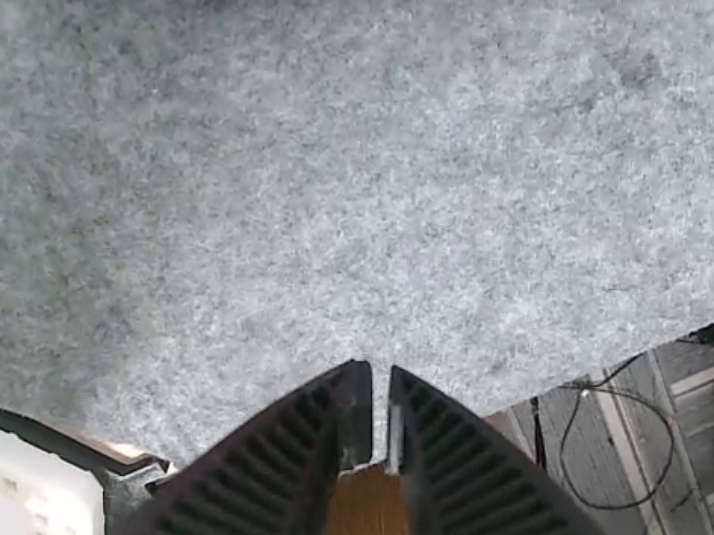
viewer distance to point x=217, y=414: 25.8 centimetres
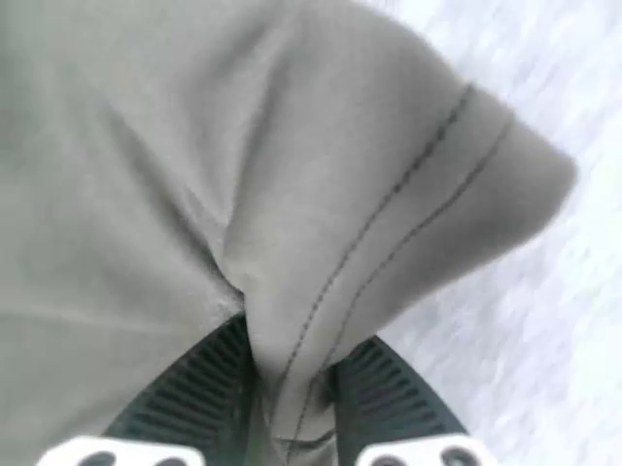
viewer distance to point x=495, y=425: 23.5 centimetres
